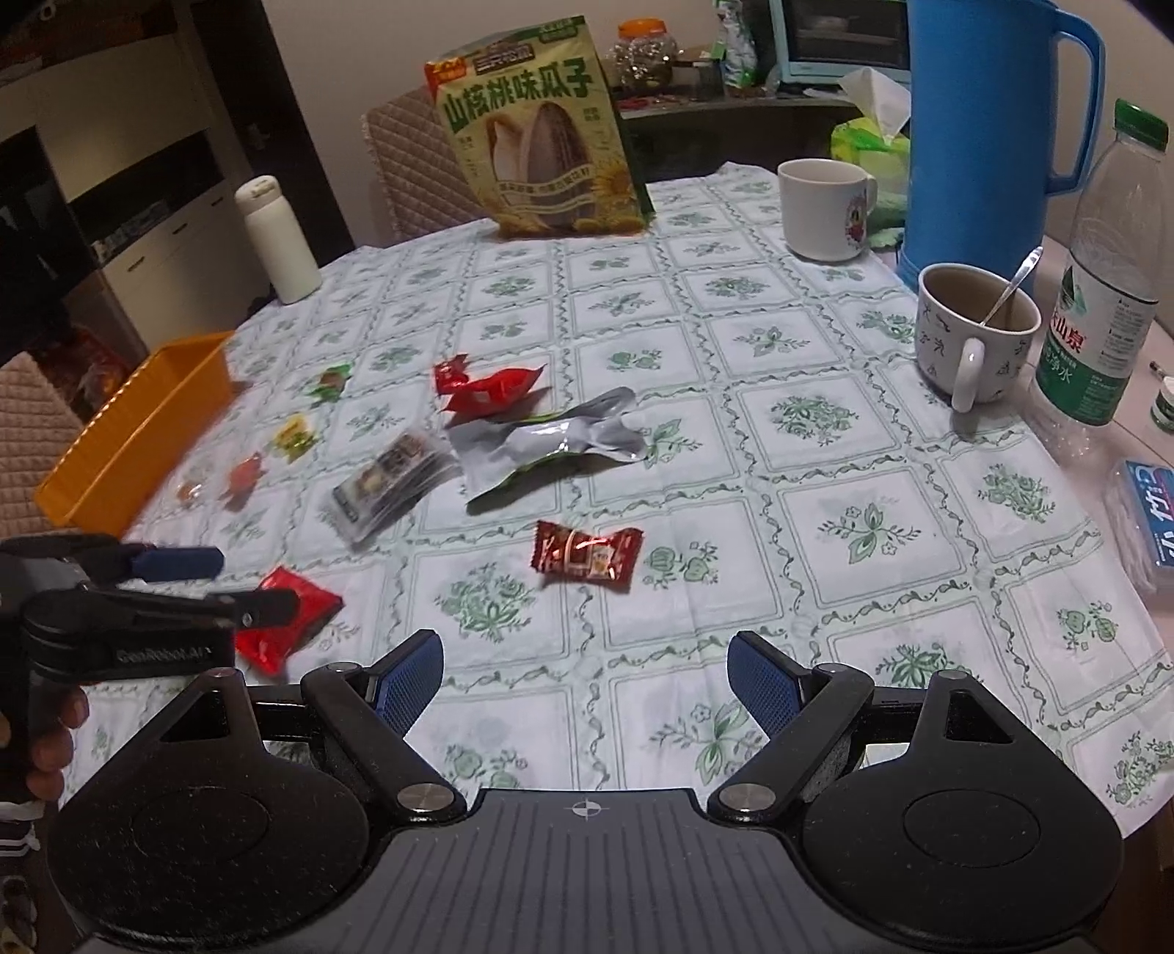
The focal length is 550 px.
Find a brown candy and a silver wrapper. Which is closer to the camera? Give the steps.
Brown candy: pixel (585, 555), depth ≈ 26.4 cm
Silver wrapper: pixel (551, 441), depth ≈ 30.7 cm
Compare the depths: 26.4 < 30.7
Closer: brown candy
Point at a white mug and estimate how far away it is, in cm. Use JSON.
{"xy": [826, 210], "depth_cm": 38.7}
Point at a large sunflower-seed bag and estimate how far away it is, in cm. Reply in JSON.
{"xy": [540, 133], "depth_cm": 45.6}
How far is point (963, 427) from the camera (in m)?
0.278
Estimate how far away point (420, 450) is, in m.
0.326
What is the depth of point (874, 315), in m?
0.365
